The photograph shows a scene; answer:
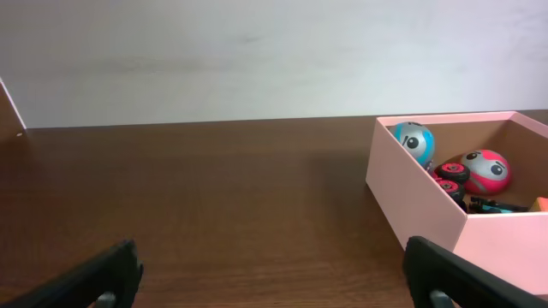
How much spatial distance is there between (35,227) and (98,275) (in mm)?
385

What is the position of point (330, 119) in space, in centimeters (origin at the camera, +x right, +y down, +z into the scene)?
(12.4, -7.9, 61.8)

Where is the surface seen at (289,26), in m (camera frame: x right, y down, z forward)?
(0.028, -0.248, 0.537)

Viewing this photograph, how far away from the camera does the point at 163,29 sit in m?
0.535

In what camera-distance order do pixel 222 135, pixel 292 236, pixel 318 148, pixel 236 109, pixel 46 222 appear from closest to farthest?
pixel 292 236 → pixel 46 222 → pixel 318 148 → pixel 222 135 → pixel 236 109

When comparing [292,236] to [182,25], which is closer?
[292,236]

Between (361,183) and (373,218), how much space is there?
0.248 ft

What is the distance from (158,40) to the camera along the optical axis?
546 millimetres

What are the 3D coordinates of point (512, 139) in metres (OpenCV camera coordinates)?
(0.315, -0.021, 0.365)

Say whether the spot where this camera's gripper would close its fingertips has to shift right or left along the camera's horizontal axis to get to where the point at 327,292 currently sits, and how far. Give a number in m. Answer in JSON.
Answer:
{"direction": "right", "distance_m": 0.051}

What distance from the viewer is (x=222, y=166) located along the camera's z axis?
0.465 m

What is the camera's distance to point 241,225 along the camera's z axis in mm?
344

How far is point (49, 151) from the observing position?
52.9 centimetres

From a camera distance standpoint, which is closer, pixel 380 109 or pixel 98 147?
pixel 98 147

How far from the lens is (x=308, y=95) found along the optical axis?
606 mm

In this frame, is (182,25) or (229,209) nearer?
(229,209)

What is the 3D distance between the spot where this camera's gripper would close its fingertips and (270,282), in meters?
0.202

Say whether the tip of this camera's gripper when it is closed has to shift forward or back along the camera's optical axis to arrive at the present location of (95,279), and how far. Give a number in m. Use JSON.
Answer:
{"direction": "back", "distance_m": 0.023}

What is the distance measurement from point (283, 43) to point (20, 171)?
52.3cm

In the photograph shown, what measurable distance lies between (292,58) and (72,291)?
1.828 ft

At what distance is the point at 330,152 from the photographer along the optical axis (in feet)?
1.619

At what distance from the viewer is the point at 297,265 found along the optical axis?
0.291m

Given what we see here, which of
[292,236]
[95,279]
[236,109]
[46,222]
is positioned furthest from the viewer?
[236,109]

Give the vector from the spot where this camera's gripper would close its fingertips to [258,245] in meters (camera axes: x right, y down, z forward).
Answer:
(-0.018, 0.069, 0.221)

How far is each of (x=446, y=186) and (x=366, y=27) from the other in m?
0.375

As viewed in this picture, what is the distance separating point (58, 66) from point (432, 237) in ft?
2.347

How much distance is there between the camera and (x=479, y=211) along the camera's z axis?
0.312 metres
